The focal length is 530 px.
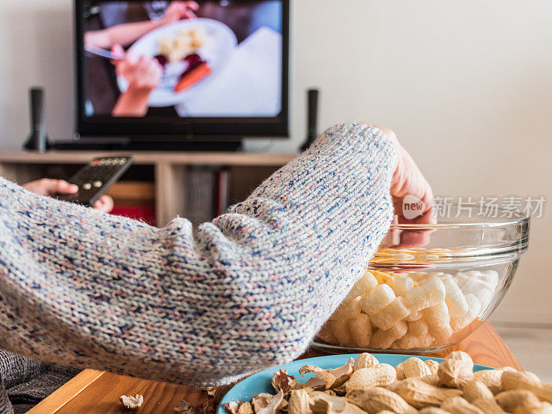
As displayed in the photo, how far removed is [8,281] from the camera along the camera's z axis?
1.03 ft

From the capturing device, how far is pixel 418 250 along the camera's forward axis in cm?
50

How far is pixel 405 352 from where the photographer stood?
20.4 inches

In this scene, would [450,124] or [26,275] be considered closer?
[26,275]

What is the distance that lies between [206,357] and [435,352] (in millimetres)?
299

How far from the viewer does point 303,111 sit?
2267 millimetres

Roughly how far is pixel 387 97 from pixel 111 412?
1992mm

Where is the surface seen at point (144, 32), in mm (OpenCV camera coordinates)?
(-537, -715, 2146)

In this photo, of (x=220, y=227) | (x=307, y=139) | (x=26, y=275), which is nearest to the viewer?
(x=26, y=275)

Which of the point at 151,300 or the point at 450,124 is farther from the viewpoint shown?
the point at 450,124

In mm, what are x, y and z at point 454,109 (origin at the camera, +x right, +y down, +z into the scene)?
(724, -394, 2158)

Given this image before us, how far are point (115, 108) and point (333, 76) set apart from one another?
925 millimetres

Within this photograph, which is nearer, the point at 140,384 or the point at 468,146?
the point at 140,384

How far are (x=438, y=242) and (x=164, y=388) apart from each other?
280mm

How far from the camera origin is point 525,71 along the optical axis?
6.91 ft

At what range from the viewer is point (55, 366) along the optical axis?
654 mm

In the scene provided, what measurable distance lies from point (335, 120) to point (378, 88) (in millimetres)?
221

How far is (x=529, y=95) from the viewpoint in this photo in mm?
2110

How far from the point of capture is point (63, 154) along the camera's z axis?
206 centimetres

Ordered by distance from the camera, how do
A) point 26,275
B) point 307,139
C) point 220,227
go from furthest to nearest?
1. point 307,139
2. point 220,227
3. point 26,275

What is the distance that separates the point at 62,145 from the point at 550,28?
79.2 inches

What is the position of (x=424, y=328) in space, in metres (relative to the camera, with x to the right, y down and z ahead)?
(0.14, 0.12, 0.50)

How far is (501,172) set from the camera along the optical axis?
2.15 meters
